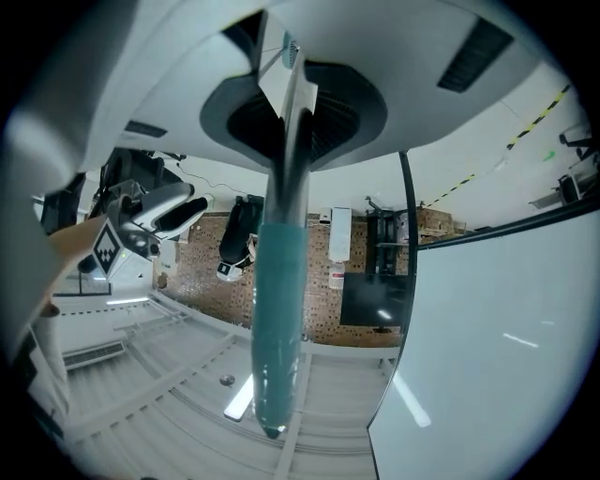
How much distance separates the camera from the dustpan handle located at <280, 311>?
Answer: 0.2 ft
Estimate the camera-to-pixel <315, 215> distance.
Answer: 8.5 ft
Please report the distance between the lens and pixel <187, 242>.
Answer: 10.1 ft
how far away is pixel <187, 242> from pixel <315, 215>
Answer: 10.6 ft
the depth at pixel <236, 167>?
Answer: 4.4 ft
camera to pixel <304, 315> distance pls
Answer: 7.8 ft
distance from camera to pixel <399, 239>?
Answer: 6.3 ft
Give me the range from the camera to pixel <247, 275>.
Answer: 8.8 ft
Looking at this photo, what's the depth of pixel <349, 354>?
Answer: 6.9 ft
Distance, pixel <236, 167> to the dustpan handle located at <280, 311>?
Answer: 5.5 ft
